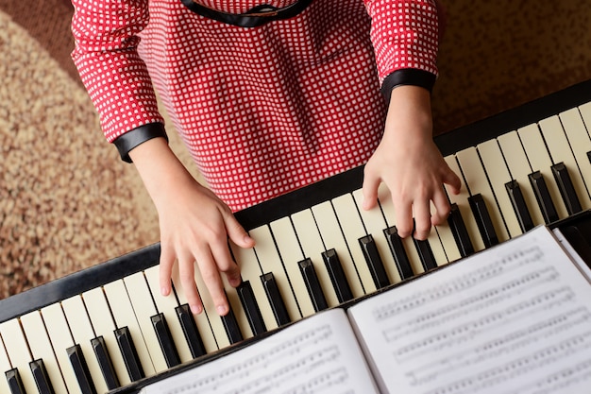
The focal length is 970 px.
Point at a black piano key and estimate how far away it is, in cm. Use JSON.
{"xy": [312, 284], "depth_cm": 134.2}
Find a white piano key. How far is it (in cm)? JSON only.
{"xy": [144, 316], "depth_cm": 135.3}
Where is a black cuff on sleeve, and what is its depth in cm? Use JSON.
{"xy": [138, 138], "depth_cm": 142.9}
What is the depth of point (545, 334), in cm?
115.9
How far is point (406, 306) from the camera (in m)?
1.22
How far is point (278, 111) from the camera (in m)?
1.59
